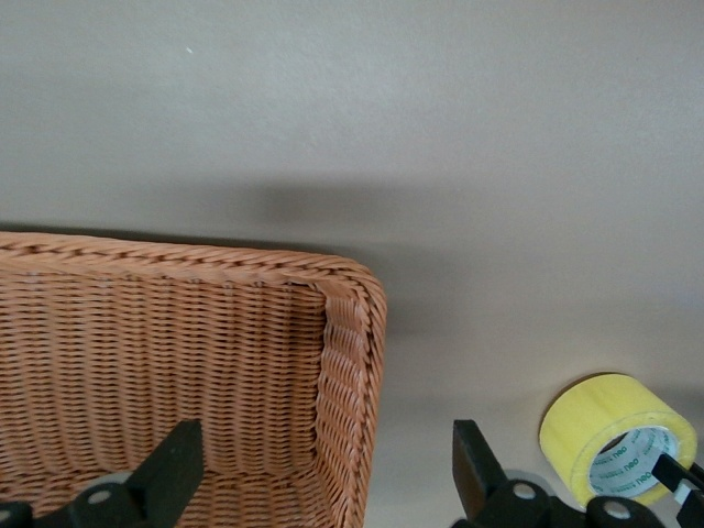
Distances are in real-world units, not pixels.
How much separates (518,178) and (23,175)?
1.117 feet

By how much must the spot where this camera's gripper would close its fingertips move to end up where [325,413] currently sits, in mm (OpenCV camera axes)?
(-14, 51, 171)

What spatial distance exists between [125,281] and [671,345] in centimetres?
45.4

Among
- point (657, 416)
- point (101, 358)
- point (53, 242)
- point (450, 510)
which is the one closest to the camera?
point (53, 242)

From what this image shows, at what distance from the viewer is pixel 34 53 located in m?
0.258

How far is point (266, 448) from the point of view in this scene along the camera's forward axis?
0.348m

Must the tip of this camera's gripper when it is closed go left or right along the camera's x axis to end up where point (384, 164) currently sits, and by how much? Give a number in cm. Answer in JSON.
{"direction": "right", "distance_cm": 3.1}

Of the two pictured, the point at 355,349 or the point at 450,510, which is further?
the point at 450,510

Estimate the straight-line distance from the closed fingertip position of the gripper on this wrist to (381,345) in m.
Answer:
0.114

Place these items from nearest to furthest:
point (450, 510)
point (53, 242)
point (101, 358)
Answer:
point (53, 242)
point (101, 358)
point (450, 510)

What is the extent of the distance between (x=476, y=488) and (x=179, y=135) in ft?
0.875

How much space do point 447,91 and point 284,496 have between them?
33.6 cm

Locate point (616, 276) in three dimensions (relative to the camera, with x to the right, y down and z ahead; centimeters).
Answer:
(21.5, 0.6, 34.9)

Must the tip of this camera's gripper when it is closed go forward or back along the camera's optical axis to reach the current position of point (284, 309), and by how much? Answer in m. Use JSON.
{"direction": "forward", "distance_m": 0.151}

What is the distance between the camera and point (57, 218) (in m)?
0.287

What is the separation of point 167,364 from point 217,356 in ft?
0.123

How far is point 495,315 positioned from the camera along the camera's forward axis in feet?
1.137

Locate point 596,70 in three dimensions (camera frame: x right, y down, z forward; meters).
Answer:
(0.170, -0.140, 0.298)

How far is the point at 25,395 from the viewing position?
31.3 centimetres

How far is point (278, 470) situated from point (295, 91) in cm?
29.7

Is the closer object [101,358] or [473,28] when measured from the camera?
[473,28]

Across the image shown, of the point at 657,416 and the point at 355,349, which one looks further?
the point at 657,416

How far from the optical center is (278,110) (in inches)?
11.13

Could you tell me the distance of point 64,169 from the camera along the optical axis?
0.914 feet

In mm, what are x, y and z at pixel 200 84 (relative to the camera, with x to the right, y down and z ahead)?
(-100, -119, 273)

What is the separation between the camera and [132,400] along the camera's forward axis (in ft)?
1.066

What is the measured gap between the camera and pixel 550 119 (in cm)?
30.5
